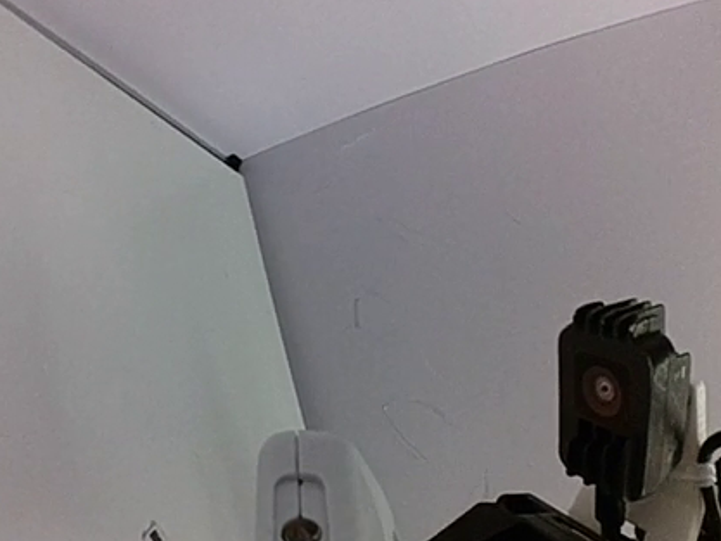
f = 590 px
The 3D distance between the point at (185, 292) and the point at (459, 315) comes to 39.0 cm.
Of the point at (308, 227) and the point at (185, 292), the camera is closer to the point at (185, 292).
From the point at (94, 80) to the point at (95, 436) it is 38.0 cm.
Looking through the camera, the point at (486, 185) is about 84.9 cm away.
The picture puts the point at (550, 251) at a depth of 80.9 cm.
